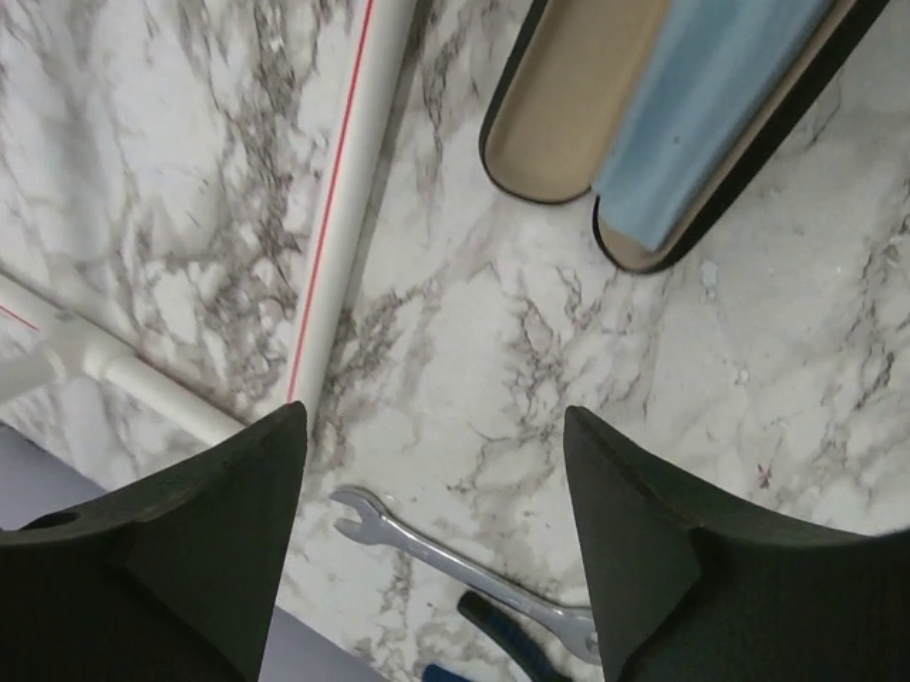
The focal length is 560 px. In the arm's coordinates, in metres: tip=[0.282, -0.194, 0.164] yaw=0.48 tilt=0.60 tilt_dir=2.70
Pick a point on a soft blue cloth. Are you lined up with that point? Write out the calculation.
Soft blue cloth: pixel (721, 56)
Going straight down, the gripper lands at: (562, 273)
Offset right in the image ≈ 0.057 m
Offset up in the image ≈ 0.093 m
Image right, in the arm's axes = (cos(yaw), sin(yaw)) = (cos(0.48), sin(0.48)) = (0.887, 0.462)
Image up, in the arm's axes = (-sin(yaw), cos(yaw)) = (-0.462, 0.887)
Move = offset right × image right + offset up × image up = 0.057 × (0.887, 0.462) + 0.093 × (-0.462, 0.887) = (0.008, 0.109) m
Goal = tip + move = (0.282, -0.194) + (0.008, 0.109) = (0.290, -0.085) m
Length of the move = √(0.008² + 0.109²) = 0.109 m
Lined up (within 0.02 m)? 0.109 ≥ 0.02, so no
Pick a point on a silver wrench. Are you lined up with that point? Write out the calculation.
Silver wrench: pixel (570, 624)
Going straight down, the gripper lands at: (562, 273)
Offset right in the image ≈ 0.023 m
Offset up in the image ≈ -0.241 m
Image right, in the arm's axes = (cos(yaw), sin(yaw)) = (cos(0.48), sin(0.48)) = (0.887, 0.462)
Image up, in the arm's axes = (-sin(yaw), cos(yaw)) = (-0.462, 0.887)
Move = offset right × image right + offset up × image up = 0.023 × (0.887, 0.462) + (-0.241) × (-0.462, 0.887) = (0.132, -0.203) m
Goal = tip + move = (0.282, -0.194) + (0.132, -0.203) = (0.414, -0.397) m
Length of the move = √(0.132² + (-0.203)²) = 0.242 m
Lined up (within 0.02 m)? 0.242 ≥ 0.02, so no
